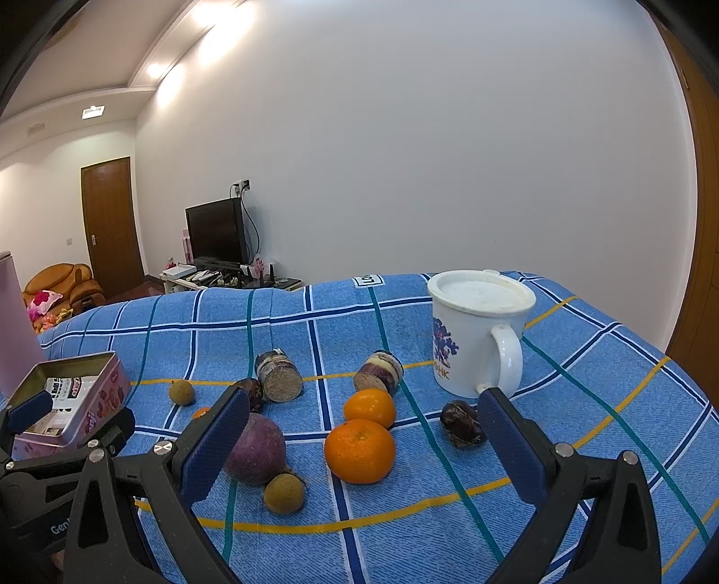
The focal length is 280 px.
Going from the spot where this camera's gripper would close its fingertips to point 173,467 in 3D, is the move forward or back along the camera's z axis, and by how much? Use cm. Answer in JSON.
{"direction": "back", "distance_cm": 7.4}

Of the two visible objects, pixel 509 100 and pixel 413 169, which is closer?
pixel 509 100

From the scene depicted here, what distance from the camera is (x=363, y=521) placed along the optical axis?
5.16 inches

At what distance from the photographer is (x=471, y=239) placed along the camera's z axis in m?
1.04

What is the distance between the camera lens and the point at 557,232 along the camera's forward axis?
84.3 centimetres

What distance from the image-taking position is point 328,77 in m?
1.03

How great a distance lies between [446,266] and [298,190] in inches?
34.76

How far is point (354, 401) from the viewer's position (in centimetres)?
20.6

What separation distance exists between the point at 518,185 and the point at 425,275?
83.1 cm

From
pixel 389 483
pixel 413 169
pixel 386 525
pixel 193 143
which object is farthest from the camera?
pixel 193 143

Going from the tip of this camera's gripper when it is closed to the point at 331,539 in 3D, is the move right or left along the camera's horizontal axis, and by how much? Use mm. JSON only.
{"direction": "left", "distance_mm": 20}

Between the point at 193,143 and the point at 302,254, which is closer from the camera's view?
the point at 302,254

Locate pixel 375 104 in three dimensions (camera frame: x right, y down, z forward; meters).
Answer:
(0.056, -0.928, 0.999)

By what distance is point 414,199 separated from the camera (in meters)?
1.10

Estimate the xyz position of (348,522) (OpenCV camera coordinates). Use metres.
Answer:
(-0.009, 0.129, 0.131)

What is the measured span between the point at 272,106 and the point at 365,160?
2.536 ft

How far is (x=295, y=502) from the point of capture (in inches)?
5.33

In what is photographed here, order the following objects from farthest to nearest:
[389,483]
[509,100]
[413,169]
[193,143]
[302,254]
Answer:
1. [193,143]
2. [302,254]
3. [413,169]
4. [509,100]
5. [389,483]

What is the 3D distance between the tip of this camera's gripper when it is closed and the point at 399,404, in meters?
0.12

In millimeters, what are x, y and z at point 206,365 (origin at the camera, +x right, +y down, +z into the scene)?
(-181, 64, 278)

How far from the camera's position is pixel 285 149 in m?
1.33

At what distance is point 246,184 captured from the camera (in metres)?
1.56

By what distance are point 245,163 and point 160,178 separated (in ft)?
5.71

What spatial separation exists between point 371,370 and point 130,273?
4530mm

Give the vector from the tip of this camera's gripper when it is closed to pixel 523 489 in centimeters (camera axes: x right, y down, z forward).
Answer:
(4.8, 1.9, -6.8)

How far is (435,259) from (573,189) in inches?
26.66

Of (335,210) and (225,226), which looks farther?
(225,226)
